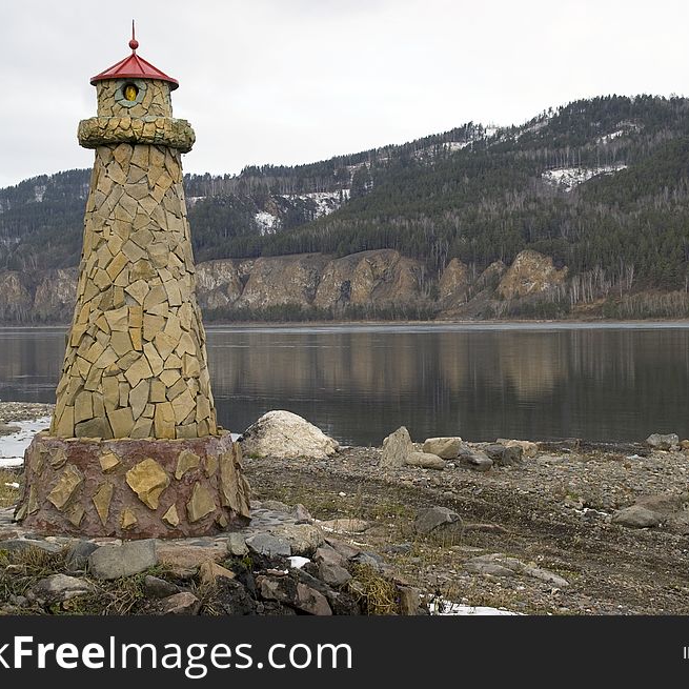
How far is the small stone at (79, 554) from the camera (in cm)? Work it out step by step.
Edge pixels: (89, 540), (70, 571)
Real size: about 33.1 cm
Apparent size = sqrt((89 - 70)^2 + (571 - 540)^2) = 36 px
Focal length: about 900 px
Distance from the camera = focal length * real size / apparent size = 900 * 33.1 / 36 = 827.5 cm
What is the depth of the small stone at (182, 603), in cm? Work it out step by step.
Edge pixels: (159, 604), (200, 605)
Real size: about 33.5 cm
Apparent size = sqrt((200 - 159)^2 + (605 - 604)^2) = 41 px
Distance from the camera = focal length * real size / apparent size = 900 * 33.5 / 41 = 735.4 cm
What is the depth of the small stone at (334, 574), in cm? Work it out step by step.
Edge pixels: (317, 563), (347, 582)
Real size: about 33.7 cm
Apparent size = sqrt((347 - 317)^2 + (582 - 563)^2) = 36 px
Distance from the camera = focal length * real size / apparent size = 900 * 33.7 / 36 = 842.5 cm
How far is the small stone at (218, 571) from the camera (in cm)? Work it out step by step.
Edge pixels: (198, 574), (235, 574)
Real size: about 31.8 cm
Apparent size = 235 - 198 = 37 px
Distance from the camera = focal length * real size / apparent size = 900 * 31.8 / 37 = 773.5 cm
